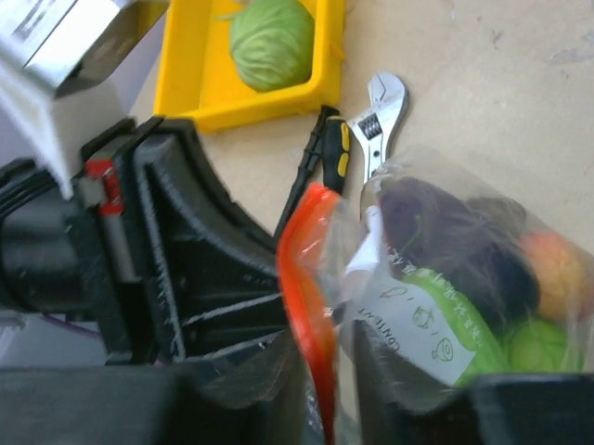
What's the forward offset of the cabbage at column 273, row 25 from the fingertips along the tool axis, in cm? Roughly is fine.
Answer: Estimated 34 centimetres.
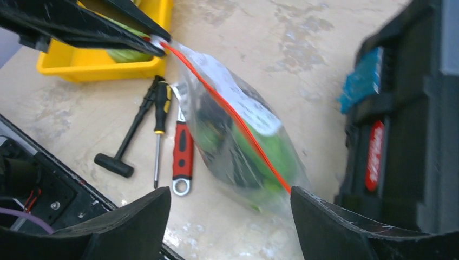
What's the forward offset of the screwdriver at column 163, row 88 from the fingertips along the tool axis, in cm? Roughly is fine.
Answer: Estimated 30 centimetres.
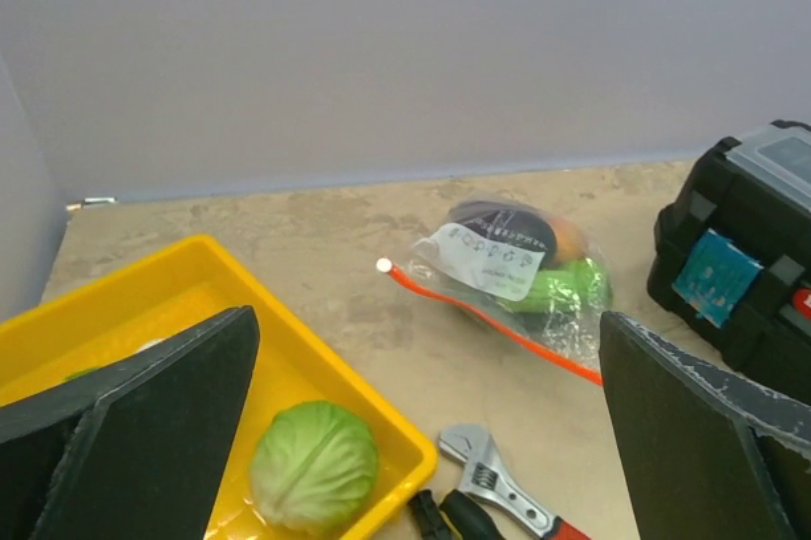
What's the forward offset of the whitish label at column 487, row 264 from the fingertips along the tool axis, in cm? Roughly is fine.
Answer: Estimated 27 centimetres.
